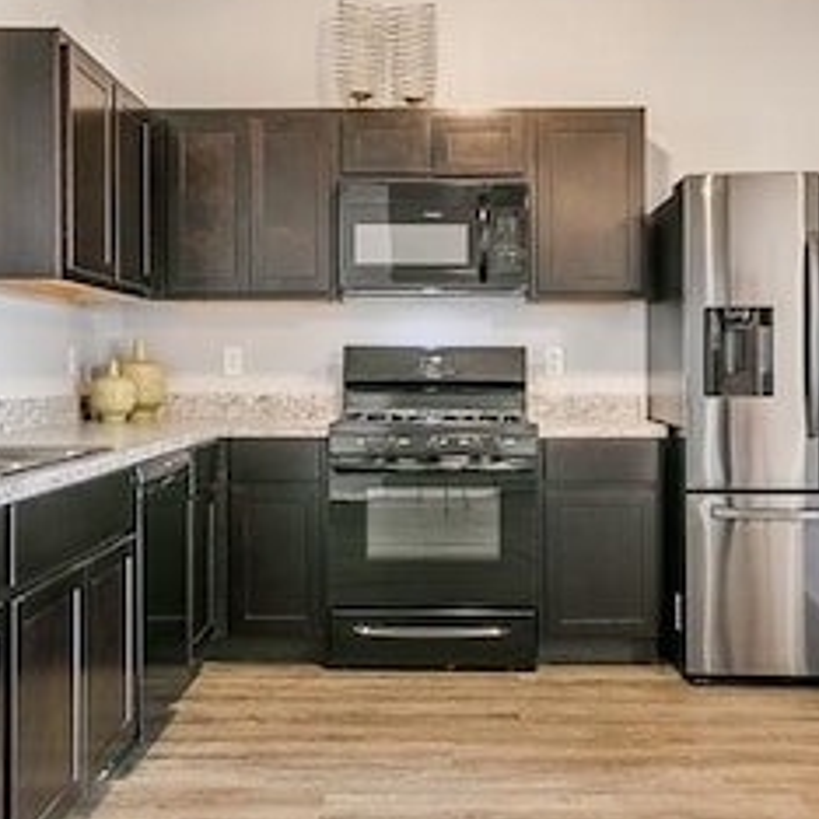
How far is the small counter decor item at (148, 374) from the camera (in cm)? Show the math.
Edge pixels: (133, 339), (157, 416)
Actual size ≈ 31.3 cm
Apparent size = sqrt((157 - 133)^2 + (416 - 339)^2) = 81 px
Focal length ≈ 1100 px
Distance = focal length * actual size / apparent size = 1100 * 31.3 / 81 = 425.1 cm
